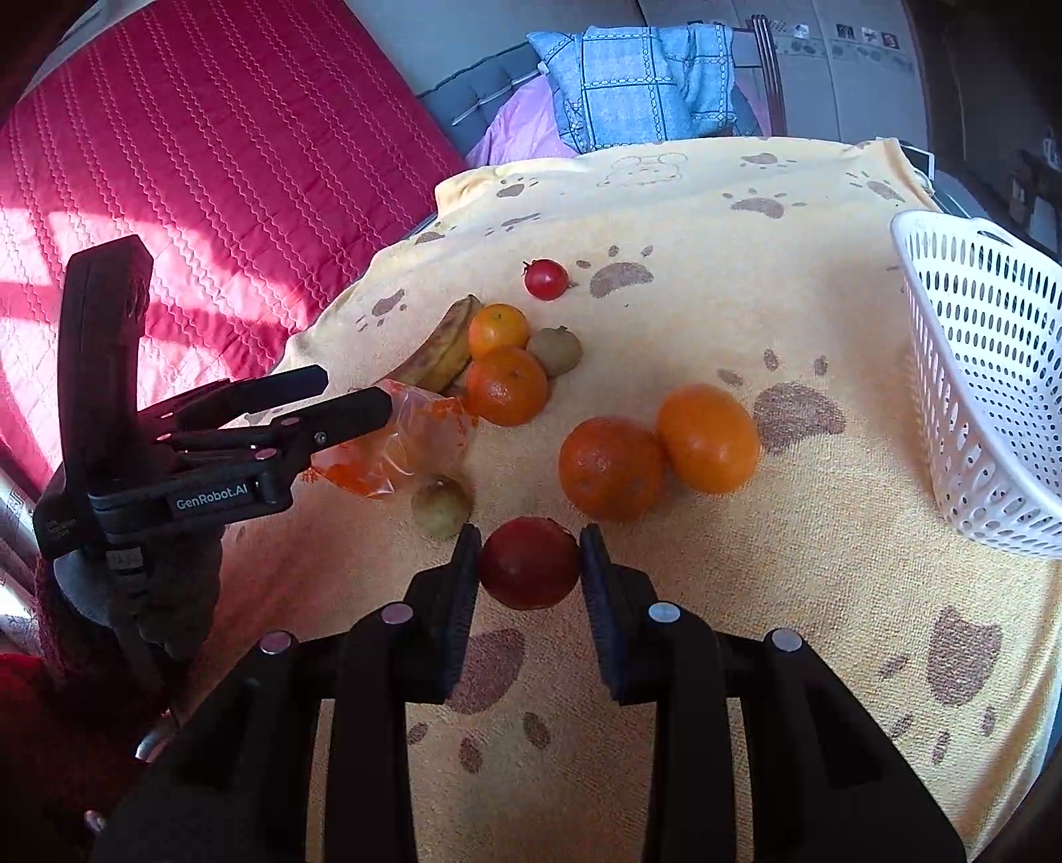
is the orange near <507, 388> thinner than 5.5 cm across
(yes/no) yes
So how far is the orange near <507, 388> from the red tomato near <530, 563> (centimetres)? 9.8 cm
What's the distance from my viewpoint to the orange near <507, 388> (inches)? 7.4 in
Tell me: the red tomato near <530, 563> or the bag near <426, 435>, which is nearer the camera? the red tomato
